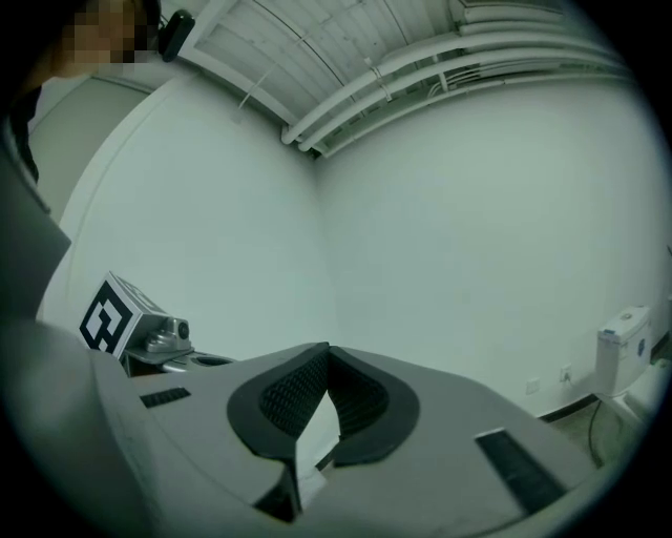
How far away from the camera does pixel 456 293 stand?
75.3 centimetres

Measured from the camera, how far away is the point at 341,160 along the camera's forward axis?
137.1 centimetres

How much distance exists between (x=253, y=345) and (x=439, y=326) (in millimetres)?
979

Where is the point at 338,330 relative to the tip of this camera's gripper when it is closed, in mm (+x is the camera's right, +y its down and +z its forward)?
(38, 422, 1040)

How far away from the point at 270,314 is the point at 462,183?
4.501ft

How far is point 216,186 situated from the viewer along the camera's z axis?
0.633 metres

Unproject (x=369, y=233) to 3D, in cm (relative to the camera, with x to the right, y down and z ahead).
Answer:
(25.4, -25.1, 113.3)

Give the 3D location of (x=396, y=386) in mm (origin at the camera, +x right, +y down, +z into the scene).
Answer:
(27, 52, 57)

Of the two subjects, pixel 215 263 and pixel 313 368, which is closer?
pixel 313 368

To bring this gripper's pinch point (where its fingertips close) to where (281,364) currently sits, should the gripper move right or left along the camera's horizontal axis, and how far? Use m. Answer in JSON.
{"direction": "left", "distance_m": 0.021}

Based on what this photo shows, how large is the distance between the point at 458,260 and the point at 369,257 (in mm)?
575

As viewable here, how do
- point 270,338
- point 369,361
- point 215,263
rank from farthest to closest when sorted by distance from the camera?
1. point 270,338
2. point 215,263
3. point 369,361

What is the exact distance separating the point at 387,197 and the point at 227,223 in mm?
1044

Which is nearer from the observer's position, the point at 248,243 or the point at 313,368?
the point at 313,368

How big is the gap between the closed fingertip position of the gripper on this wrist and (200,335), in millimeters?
637

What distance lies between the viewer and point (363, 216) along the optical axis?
1.172m

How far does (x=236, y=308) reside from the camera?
608 mm

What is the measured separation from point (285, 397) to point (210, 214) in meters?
0.815

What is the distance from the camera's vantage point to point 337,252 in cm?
127.2

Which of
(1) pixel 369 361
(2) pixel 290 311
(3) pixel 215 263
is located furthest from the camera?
(2) pixel 290 311

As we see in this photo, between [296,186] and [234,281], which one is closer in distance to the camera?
[234,281]

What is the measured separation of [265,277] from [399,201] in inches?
39.35

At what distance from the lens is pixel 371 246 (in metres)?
1.112

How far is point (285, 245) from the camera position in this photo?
942mm

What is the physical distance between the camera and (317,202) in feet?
4.569

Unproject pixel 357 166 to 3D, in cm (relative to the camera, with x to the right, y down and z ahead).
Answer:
(20.4, -90.3, 125.9)

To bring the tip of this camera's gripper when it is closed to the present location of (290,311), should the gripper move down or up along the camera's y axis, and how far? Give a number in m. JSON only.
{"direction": "down", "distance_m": 0.191}
